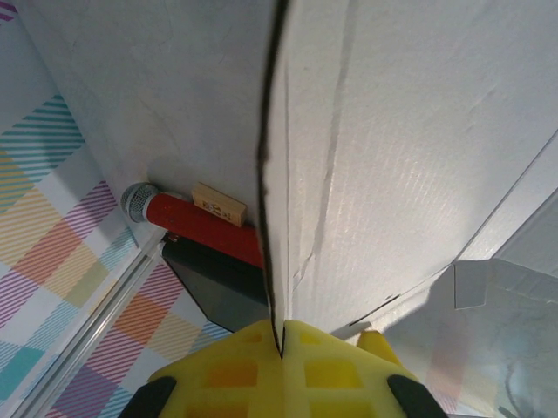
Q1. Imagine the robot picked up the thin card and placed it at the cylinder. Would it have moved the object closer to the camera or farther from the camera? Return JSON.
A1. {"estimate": "farther"}

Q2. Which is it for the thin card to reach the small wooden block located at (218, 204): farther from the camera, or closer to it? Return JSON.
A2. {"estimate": "farther"}

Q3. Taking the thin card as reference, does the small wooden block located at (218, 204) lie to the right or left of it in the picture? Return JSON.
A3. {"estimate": "left"}

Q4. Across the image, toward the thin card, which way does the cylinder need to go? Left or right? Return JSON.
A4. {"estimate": "right"}

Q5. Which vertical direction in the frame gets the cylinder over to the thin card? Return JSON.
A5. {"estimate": "up"}

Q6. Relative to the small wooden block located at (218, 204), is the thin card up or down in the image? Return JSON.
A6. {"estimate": "up"}

